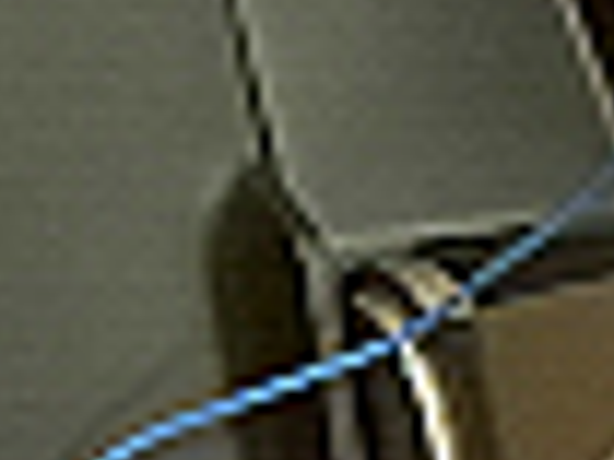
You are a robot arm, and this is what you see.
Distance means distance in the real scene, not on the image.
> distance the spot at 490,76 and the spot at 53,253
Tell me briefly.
233mm
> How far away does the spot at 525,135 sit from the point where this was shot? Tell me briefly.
Somewhere near 517mm.
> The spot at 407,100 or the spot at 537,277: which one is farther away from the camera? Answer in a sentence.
That would be the spot at 407,100.
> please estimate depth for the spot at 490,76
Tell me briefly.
About 521mm from the camera.
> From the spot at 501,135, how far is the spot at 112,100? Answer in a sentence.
I'd say 190mm.
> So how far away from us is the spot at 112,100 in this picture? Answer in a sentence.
I'd say 426mm.
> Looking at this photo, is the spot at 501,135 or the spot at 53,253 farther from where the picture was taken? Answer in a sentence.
The spot at 501,135 is the more distant one.
